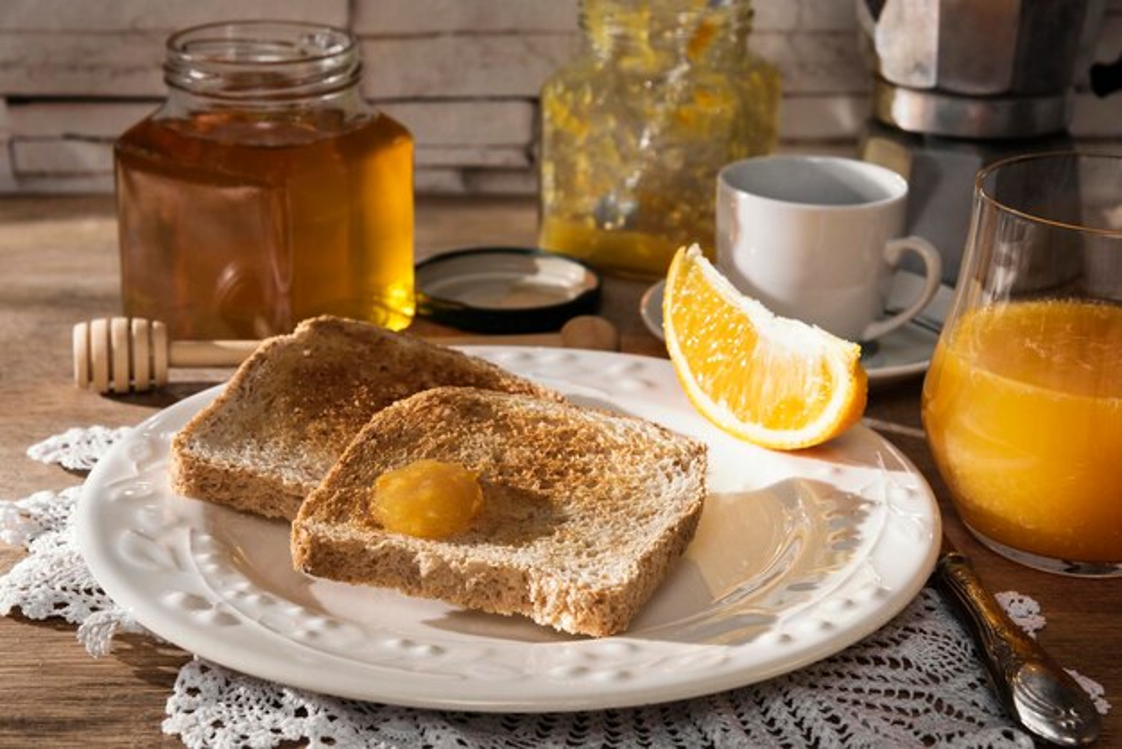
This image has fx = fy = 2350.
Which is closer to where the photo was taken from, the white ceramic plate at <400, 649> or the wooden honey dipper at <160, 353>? It's the white ceramic plate.
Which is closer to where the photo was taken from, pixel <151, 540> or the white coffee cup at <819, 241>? It's pixel <151, 540>.
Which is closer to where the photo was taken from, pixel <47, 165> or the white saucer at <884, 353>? It's the white saucer at <884, 353>.
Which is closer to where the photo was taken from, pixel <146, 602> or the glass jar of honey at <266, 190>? It's pixel <146, 602>.
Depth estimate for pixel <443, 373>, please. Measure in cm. The depth is 69.6 centimeters.
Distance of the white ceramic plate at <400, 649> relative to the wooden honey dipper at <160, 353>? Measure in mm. ~188 millimeters
